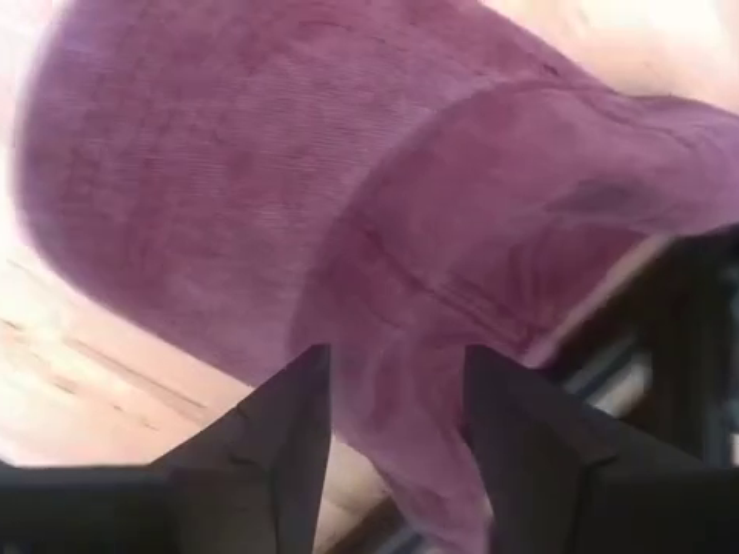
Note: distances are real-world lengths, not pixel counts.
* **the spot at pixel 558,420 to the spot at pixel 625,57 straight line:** 15.4 centimetres
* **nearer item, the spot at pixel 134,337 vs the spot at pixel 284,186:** the spot at pixel 284,186
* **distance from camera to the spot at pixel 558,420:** 7.2 centimetres
